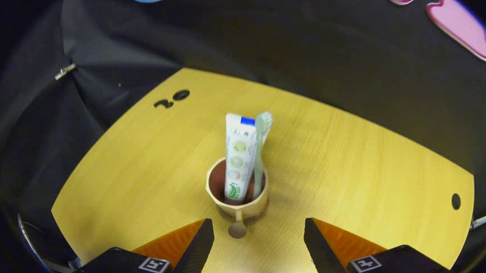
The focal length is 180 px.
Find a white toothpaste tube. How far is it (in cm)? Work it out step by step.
Position in the image: (240, 146)
Opposite edges: (225, 158), (254, 159)
Span in the image = √((254 − 225)² + (159 − 158)²) = 29 px
Actual span ≈ 3.1 cm
Distance from the camera = focal length × actual span / span in the image = 180 × 3.1 / 29 = 19.2 cm
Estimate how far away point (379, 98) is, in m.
0.31
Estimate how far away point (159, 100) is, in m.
0.47
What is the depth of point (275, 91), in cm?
46.3
